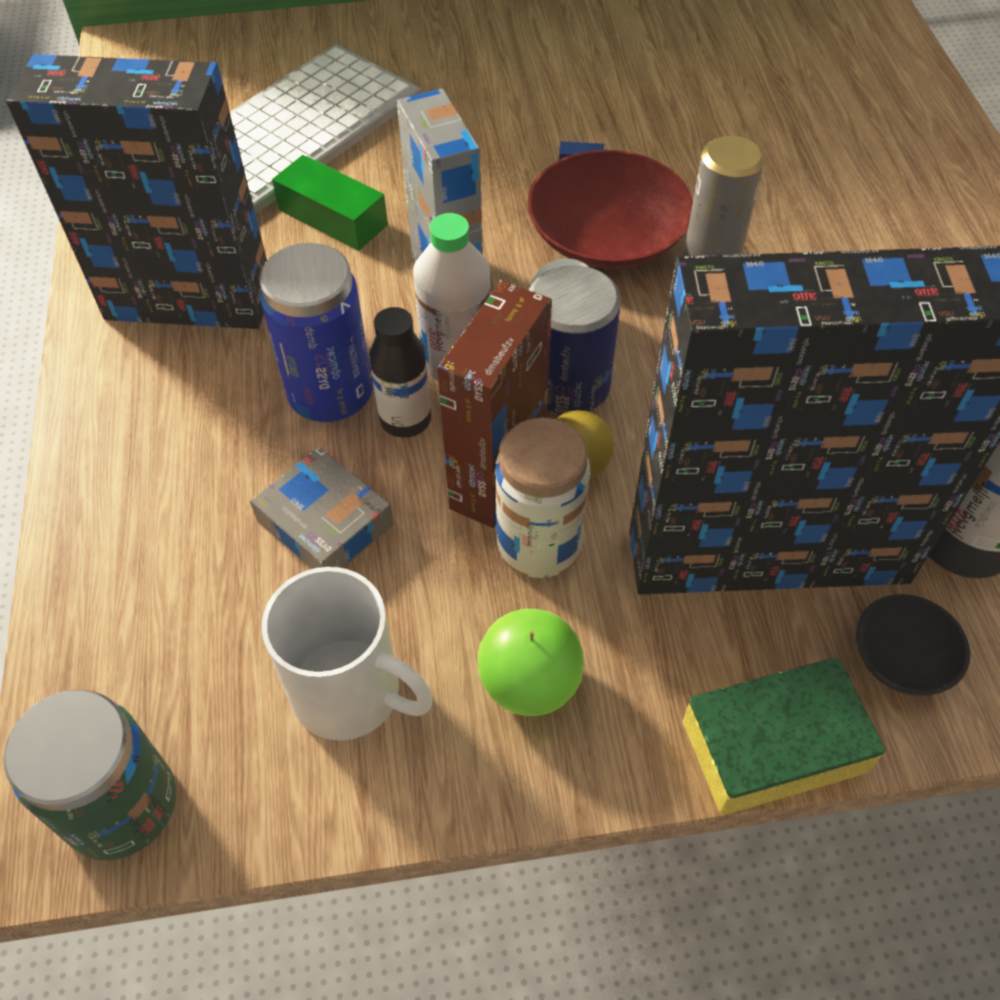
* **nearer to lens (the spot at (102, 831) / the jar at (317, 331)):** the spot at (102, 831)
* **the box at (492, 392) depth (from camera):** 713 mm
* **the bottle at (448, 287) depth:** 843 mm
* **camera-to-mug at (332, 638) distance:** 783 mm
* **the jar at (317, 331) ↔ the box at (492, 392) distance:** 177 mm
* **estimated depth of the spot at (289, 457):** 890 mm
